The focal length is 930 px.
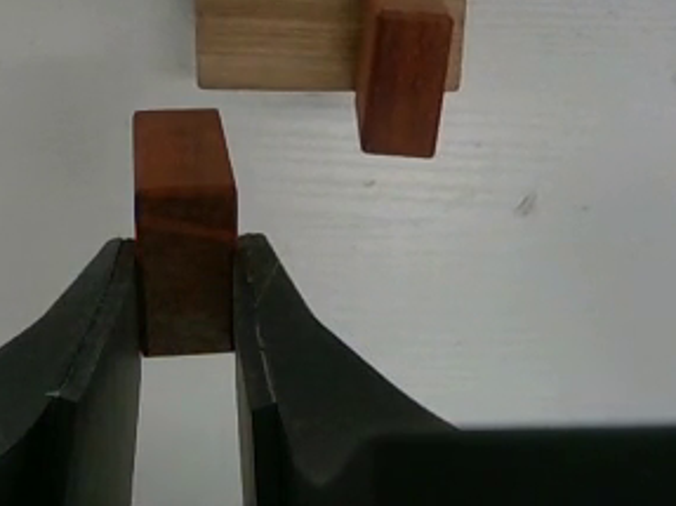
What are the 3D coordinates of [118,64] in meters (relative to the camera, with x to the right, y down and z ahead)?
(-0.057, -0.049, 0.234)

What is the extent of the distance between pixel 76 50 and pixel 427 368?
5.37 inches

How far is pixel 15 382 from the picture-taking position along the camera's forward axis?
0.285 ft

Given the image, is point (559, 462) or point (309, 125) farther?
point (309, 125)

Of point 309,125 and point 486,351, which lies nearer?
point 309,125

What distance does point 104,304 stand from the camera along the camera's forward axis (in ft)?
0.362

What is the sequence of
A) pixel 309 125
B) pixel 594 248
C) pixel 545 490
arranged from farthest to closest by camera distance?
pixel 594 248 > pixel 309 125 > pixel 545 490

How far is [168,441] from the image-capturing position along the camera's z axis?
0.296m

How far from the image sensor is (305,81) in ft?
0.680

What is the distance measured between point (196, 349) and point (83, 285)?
0.097 ft

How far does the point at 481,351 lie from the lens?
0.282 m

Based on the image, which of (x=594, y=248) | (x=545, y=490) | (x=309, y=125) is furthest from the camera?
(x=594, y=248)

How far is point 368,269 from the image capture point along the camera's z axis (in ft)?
0.876

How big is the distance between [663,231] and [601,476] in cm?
24.2

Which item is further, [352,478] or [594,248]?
[594,248]

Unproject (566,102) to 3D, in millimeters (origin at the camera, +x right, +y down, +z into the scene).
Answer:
(58, -39, 244)

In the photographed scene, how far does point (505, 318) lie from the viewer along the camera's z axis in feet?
0.906

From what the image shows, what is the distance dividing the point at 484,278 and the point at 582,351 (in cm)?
3.8

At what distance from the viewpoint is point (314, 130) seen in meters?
0.245

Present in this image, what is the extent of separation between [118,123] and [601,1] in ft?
0.415

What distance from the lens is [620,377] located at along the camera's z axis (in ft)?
0.942

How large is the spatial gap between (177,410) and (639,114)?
0.519ft

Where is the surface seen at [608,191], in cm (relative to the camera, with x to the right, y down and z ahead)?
(7.1, -1.7, 25.7)
